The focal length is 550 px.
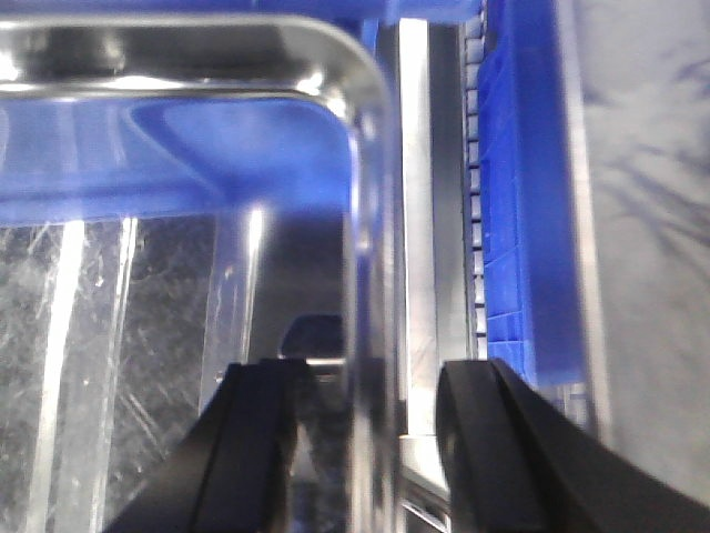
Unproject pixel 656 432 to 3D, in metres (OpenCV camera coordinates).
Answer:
(0.060, 0.037, 0.109)

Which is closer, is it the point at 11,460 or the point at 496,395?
the point at 496,395

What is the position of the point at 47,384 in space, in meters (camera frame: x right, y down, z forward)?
(-0.115, 0.051, 0.207)

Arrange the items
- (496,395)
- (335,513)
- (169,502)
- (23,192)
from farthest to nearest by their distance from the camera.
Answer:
(23,192)
(335,513)
(496,395)
(169,502)

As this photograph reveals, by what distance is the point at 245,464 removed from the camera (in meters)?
0.085

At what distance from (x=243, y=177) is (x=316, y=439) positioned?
8.7 centimetres

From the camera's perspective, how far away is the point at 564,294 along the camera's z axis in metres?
0.136

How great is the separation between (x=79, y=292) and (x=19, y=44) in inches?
4.23

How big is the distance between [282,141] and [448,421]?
0.086 metres

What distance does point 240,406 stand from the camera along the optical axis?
101 mm

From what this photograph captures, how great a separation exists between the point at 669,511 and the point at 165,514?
0.063m

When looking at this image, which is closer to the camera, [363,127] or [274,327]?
[363,127]

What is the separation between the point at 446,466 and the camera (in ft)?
0.363

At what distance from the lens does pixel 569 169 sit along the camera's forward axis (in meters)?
0.130

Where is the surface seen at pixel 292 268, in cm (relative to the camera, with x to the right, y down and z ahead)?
(-2.1, 0.7, 18.4)

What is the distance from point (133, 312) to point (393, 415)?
4.98 inches

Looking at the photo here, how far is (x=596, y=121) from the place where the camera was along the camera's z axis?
11.6cm

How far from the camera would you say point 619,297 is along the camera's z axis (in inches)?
4.68

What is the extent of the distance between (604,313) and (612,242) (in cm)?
1.6

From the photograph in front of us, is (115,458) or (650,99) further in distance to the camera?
(115,458)

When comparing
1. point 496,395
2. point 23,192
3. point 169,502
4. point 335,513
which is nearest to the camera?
point 169,502

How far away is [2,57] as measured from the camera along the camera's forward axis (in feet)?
0.422

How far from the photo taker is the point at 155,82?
13.2 cm
